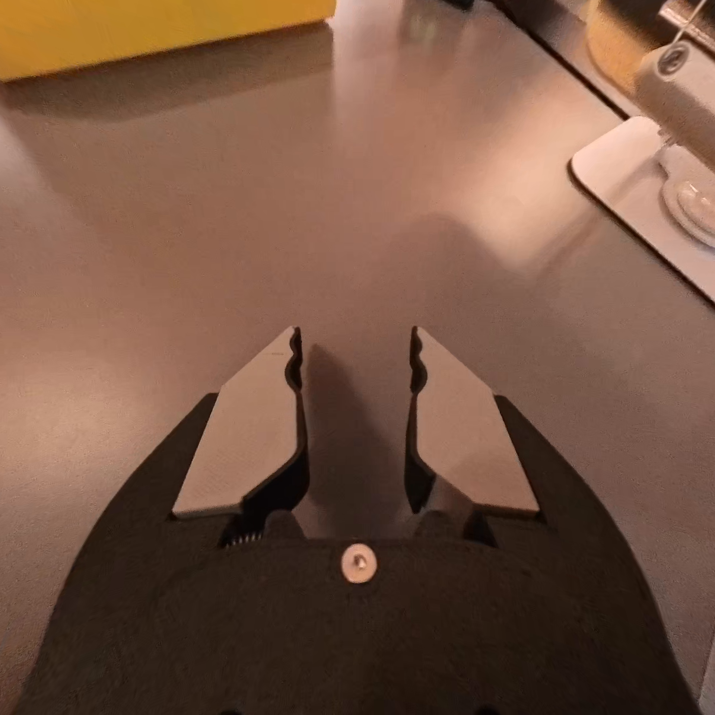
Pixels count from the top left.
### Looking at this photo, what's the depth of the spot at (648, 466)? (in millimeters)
180

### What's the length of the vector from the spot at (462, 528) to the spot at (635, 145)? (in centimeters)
41.6

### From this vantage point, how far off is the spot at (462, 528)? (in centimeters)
6.6

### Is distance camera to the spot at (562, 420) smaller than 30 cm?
yep

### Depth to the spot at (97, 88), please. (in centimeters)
20.3

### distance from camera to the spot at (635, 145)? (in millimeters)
293

